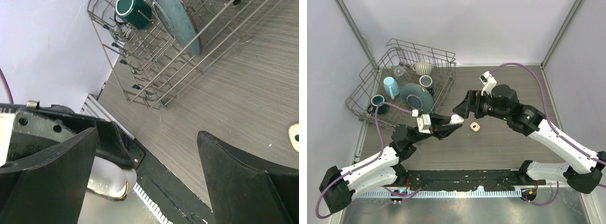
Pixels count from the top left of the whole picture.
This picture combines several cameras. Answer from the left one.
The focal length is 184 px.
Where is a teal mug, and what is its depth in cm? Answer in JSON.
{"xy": [133, 12], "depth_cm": 52.7}
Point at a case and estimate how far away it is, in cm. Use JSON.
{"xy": [110, 182], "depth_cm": 14.2}
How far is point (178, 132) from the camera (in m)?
0.494
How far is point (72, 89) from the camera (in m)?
0.732
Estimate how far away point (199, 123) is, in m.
0.461
